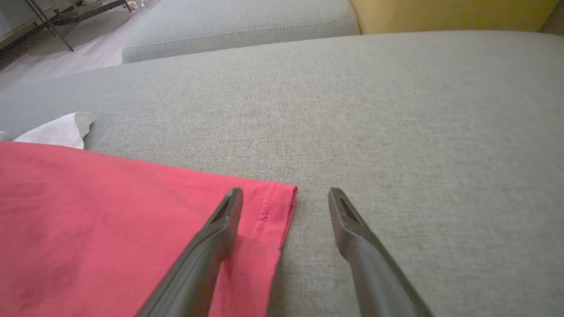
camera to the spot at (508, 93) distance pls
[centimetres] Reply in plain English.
The camera sees the spot at (508, 93) at a depth of 18.3 cm.
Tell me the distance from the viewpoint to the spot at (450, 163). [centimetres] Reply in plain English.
In camera coordinates, the spot at (450, 163) has a depth of 14.5 cm.
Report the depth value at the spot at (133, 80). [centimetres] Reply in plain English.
From the viewpoint of this photo, the spot at (133, 80) is 26.8 cm away.
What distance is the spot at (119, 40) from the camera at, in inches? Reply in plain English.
The spot at (119, 40) is at a depth of 57.7 in.
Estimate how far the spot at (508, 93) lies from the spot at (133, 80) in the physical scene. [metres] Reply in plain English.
The direct distance between the spot at (133, 80) and the spot at (508, 93) works out to 0.399 m.
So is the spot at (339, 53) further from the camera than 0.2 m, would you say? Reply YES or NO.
YES.
